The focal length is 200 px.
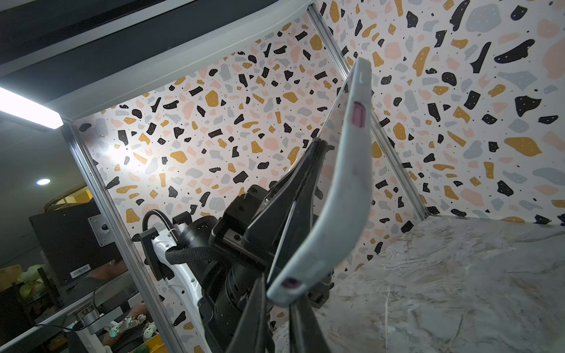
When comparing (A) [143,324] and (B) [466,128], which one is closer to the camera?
(B) [466,128]

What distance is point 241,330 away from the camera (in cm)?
6.3

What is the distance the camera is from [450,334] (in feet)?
1.210

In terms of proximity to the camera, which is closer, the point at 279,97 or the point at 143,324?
the point at 279,97

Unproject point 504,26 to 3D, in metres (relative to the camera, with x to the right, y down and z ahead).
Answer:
(0.473, -0.291, 0.415)

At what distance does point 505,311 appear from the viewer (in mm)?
355

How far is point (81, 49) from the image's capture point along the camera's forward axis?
5.651ft

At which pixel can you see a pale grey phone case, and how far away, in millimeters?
[345,196], 50 millimeters

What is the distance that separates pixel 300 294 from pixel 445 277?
1.998 feet

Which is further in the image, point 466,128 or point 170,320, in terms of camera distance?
point 170,320

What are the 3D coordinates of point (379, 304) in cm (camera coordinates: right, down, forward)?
(26.3, 31.5, 51.4)

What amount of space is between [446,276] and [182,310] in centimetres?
79.1

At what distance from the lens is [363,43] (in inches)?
28.86

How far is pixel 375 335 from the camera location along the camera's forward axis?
0.445 m

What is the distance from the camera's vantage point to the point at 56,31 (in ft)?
4.818

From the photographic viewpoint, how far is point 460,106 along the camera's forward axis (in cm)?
54.6

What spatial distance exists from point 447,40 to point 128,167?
1.047 meters

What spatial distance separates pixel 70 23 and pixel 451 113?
2.433 metres
